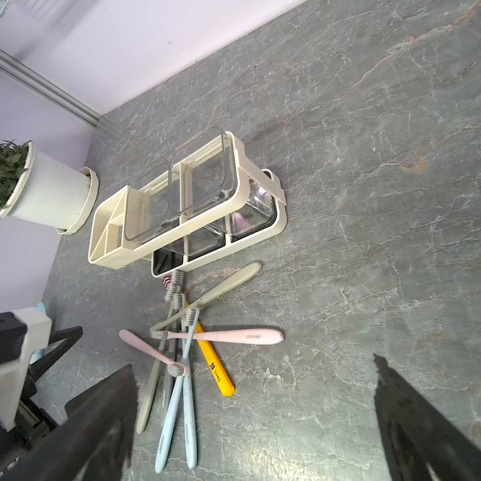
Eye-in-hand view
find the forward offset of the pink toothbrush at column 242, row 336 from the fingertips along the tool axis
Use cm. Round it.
Estimated 16 cm.
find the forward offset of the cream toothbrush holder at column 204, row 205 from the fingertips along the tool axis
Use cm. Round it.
Estimated 19 cm.
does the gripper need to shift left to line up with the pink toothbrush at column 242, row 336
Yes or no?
Yes
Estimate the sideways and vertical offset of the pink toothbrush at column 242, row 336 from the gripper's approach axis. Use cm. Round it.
Go 1 cm to the left and 14 cm down.
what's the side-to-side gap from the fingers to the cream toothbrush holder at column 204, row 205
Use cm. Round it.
Estimate: 5 cm to the left.
